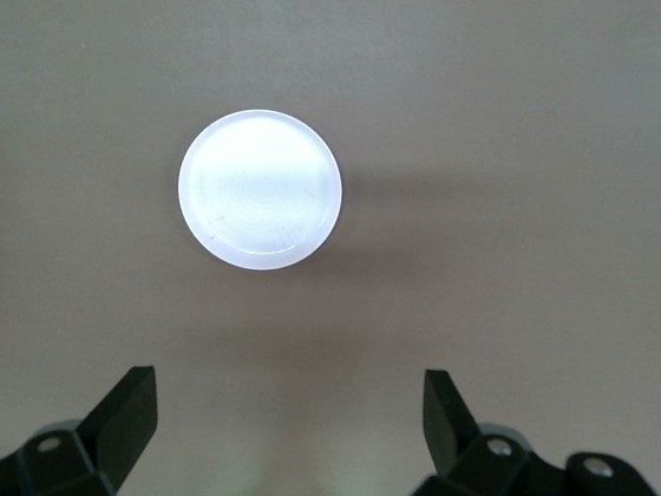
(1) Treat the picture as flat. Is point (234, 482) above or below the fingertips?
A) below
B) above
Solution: A) below
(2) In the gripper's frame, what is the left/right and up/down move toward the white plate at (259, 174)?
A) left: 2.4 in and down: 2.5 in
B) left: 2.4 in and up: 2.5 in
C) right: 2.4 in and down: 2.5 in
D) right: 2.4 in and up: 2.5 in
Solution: B) left: 2.4 in and up: 2.5 in
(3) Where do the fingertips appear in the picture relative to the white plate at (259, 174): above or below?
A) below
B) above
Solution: A) below
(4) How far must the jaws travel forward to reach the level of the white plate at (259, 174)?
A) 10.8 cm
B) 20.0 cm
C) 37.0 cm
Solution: C) 37.0 cm
